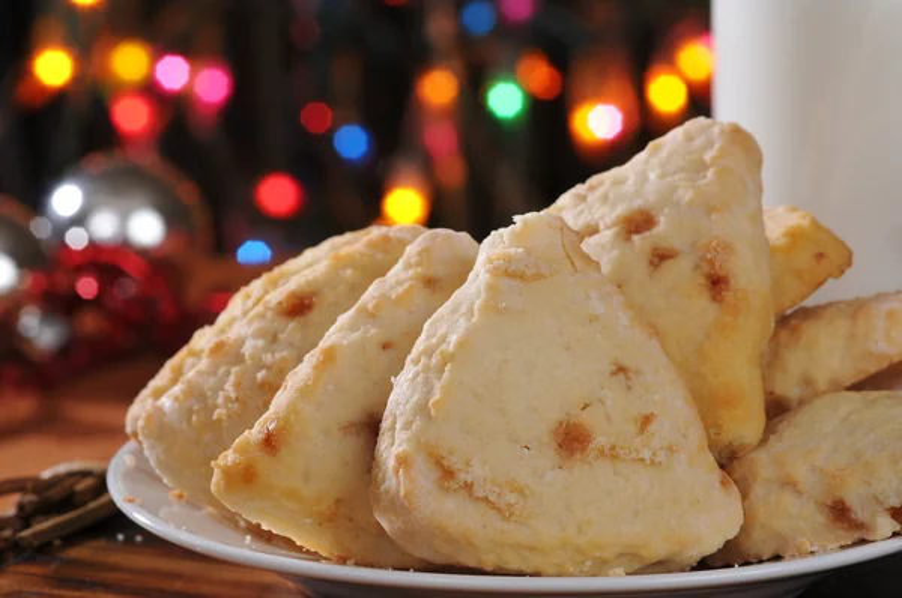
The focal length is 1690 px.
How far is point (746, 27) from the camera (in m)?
0.508
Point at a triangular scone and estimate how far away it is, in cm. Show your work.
Location: (546, 427)
Opposite edges: (447, 304), (660, 568)
Size in the image = √((660 - 447)² + (568 - 304)²) = 339 px
Real size ≈ 7.0 cm
Depth = focal length × real size / size in the image = 1690 × 7.0 / 339 = 34.9 cm
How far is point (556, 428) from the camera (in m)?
0.348
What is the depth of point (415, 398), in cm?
35.0
